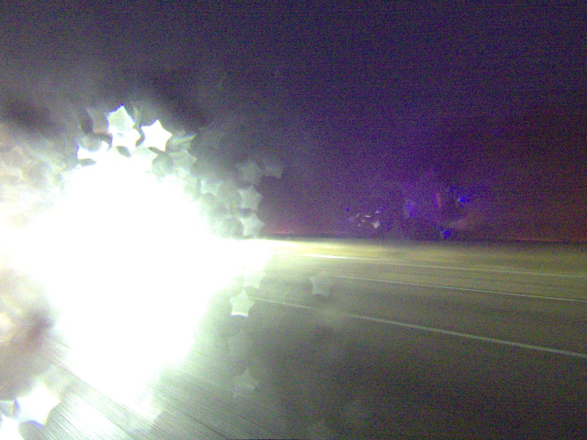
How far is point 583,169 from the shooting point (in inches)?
1453

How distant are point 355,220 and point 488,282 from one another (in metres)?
50.2

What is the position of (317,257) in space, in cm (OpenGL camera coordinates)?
(108, -162, -1644)

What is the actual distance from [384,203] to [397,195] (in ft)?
6.75

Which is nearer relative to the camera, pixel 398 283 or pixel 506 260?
pixel 398 283

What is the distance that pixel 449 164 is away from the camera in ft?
190

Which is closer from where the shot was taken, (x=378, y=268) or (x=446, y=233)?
(x=378, y=268)

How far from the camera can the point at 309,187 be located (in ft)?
201

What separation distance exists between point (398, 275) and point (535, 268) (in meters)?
4.57

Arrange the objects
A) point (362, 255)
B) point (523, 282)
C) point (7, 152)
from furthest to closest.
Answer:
point (7, 152), point (362, 255), point (523, 282)

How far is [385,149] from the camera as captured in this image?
54.8m

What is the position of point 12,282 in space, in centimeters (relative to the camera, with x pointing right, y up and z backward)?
(-763, -165, -949)

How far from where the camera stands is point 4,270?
12.5 metres

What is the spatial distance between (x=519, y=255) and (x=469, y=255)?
144cm

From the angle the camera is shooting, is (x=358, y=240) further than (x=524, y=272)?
Yes

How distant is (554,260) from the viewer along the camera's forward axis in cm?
1162

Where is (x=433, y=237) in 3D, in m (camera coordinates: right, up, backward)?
(6.16, -0.75, -16.57)

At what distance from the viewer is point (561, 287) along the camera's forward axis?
8.79 m

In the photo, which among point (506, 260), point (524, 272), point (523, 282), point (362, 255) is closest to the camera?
point (523, 282)

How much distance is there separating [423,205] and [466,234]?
41907mm

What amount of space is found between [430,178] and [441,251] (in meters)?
39.7

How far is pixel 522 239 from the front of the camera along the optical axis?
1460cm

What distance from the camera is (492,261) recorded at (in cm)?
1250
